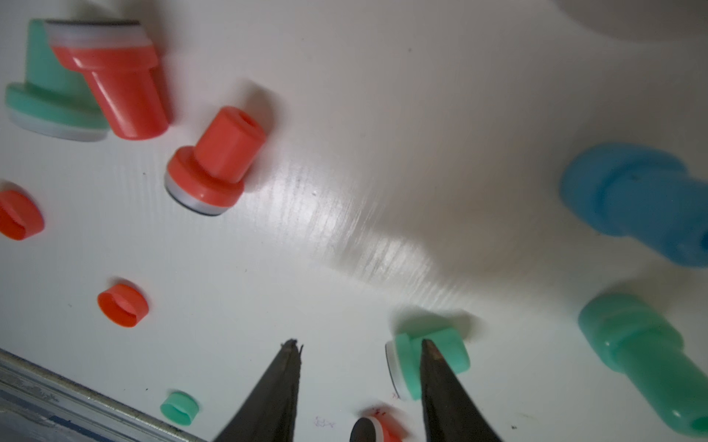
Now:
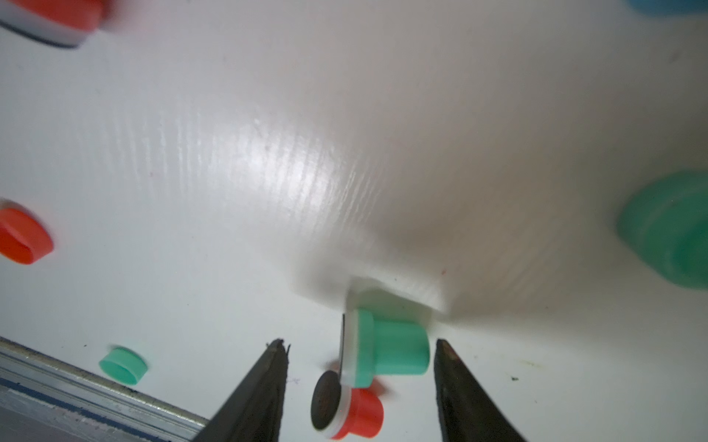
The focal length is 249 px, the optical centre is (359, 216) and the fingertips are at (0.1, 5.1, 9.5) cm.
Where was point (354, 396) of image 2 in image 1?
[386, 439]
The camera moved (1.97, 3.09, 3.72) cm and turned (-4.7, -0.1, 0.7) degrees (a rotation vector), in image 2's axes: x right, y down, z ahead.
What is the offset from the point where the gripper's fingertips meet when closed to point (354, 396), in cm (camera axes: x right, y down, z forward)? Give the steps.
Match in image 1: (386, 439)
Lens distortion: small
Corrected for the turn = (386, 439) rotated by (4.7, 0.1, -0.7) degrees = (387, 404)
Parallax in x = 387 - 354 = 33 px
Pixels from centre = 387 - 359 = 28 px
Depth = (focal length · move right - pixels from centre · move ahead) / parallax = (249 · 1.97 - 28 · 3.72) / 33 = (490.53 - 104.16) / 33 = 386.37 / 33 = 11.7 cm
Right of the camera ≈ -0.2 cm
Down from the camera ≈ 7.9 cm
From the fingertips = (right, down, depth) - fingertips = (-0.2, 7.9, 11.7) - (0.1, 5.1, 9.5) = (-0.3, 2.8, 2.2) cm
Would closing now pinch that exact spot? no
